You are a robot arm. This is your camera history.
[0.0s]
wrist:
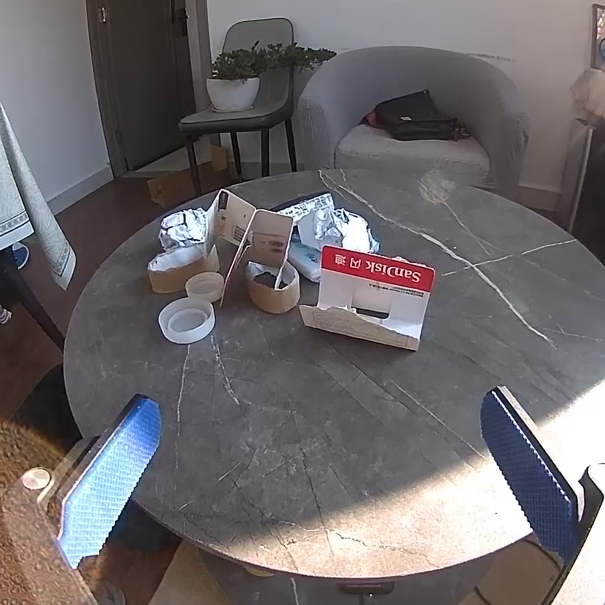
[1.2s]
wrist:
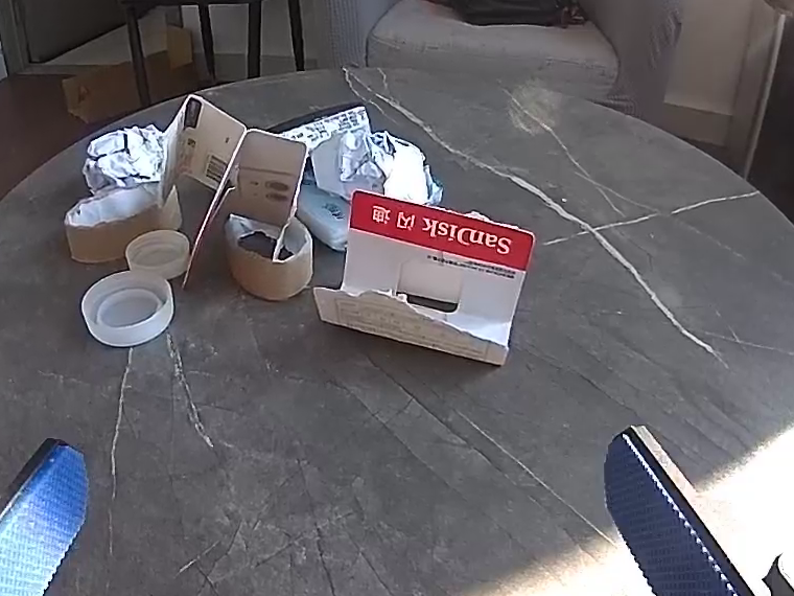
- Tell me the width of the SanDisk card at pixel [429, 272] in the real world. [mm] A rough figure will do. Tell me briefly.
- About 53 millimeters, judging by the image.
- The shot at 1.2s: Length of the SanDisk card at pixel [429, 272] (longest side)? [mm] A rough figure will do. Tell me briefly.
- 75 millimeters end to end.
